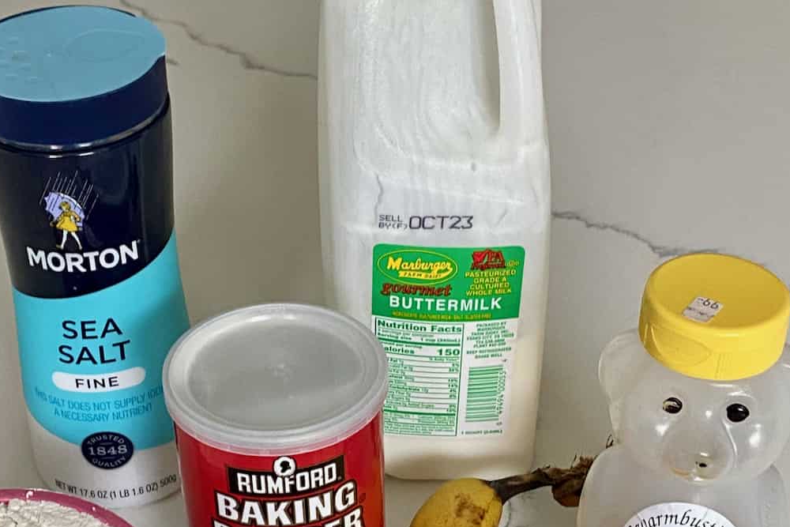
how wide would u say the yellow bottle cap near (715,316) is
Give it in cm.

I'd put it at 4.2 cm.

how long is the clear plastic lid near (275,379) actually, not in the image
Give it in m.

Around 0.069 m long.

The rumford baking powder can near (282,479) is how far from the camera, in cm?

58.7 cm, roughly.

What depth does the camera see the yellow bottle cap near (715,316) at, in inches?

That's 21.8 in.

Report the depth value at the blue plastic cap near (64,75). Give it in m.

It's about 0.598 m away.

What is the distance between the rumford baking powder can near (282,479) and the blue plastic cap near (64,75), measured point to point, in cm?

Best guess: 14.3 cm.

